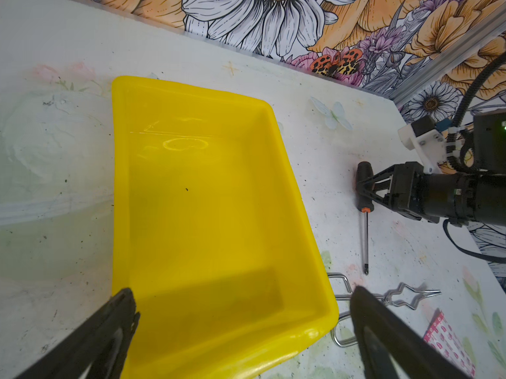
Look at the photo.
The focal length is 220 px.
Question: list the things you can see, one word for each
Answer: tray, screwdriver, whisk, cloth, gripper, cable, flowers

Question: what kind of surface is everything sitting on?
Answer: a worn white tabletop

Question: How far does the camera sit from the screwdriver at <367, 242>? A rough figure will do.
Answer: approx. 36 centimetres

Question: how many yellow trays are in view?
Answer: just one

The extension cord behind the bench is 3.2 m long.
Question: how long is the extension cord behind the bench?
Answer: The extension cord behind the bench is 3.2 m long.

